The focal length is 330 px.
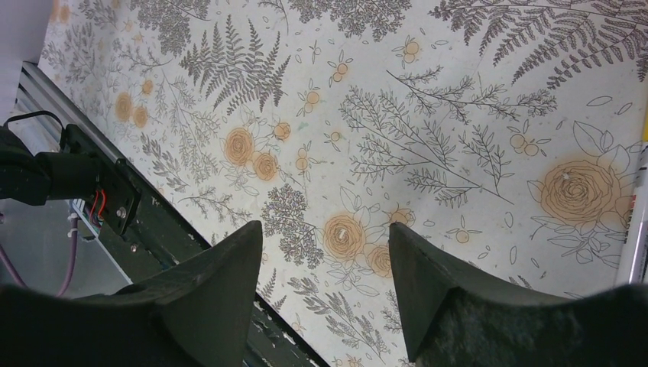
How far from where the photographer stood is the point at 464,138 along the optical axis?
0.24 metres

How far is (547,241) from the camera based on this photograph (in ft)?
0.72

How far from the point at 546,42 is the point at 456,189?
113 mm

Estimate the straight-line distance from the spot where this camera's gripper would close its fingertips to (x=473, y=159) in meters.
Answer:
0.14

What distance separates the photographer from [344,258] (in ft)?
0.96

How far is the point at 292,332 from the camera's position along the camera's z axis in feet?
1.05

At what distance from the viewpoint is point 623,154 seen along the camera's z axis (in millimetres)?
200

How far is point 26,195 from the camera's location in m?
0.38

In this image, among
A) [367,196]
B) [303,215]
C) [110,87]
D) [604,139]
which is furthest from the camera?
[110,87]

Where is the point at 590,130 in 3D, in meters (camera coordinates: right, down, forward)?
(0.166, -0.036, 0.207)

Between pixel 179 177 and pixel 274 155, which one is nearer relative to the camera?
pixel 274 155

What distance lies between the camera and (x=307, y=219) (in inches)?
12.16

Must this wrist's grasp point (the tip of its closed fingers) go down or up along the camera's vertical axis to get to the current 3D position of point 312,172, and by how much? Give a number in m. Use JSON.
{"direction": "up", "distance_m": 0.031}

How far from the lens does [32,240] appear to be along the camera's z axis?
57.6cm

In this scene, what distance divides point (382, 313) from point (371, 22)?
0.796 feet

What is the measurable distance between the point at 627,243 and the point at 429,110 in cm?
15.0

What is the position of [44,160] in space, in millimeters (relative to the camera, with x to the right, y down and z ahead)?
(-350, -34, 406)

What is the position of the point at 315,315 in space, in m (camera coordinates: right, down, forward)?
(-0.011, 0.119, 0.308)

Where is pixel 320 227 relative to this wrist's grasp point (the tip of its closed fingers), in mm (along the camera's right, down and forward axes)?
(-5, 19, 153)

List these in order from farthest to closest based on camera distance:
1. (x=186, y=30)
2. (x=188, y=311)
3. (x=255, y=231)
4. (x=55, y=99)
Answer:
1. (x=55, y=99)
2. (x=186, y=30)
3. (x=255, y=231)
4. (x=188, y=311)

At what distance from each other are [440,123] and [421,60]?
5.2cm

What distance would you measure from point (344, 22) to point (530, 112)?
0.17 metres

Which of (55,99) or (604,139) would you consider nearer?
(604,139)

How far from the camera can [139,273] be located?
1.399ft

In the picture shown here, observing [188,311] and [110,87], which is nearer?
[188,311]

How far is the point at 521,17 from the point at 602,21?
45 millimetres

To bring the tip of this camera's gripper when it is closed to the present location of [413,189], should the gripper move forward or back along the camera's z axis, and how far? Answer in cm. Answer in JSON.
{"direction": "forward", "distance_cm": 11.2}
